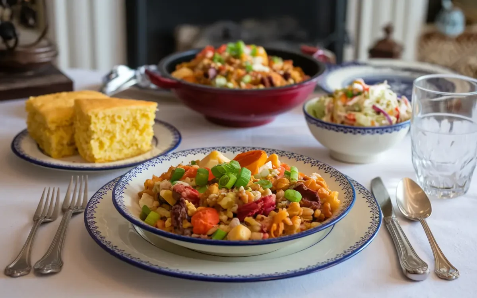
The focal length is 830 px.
| depth of the decorative blue and white platter at x=229, y=268 (mm) | 709 |
| nearer the camera, the red dutch oven pot or the silver knife | silver knife |
| d(the silver knife at x=398, y=235, the decorative blue and white platter at x=229, y=268) (mm) | 172 |
| lens-to-plate of cornbread at x=91, y=132 distance (mm) | 931 |
| distance camera to the silver spoon (mm) | 826 |
| camera range to the point at x=469, y=226 (mm) | 815 |
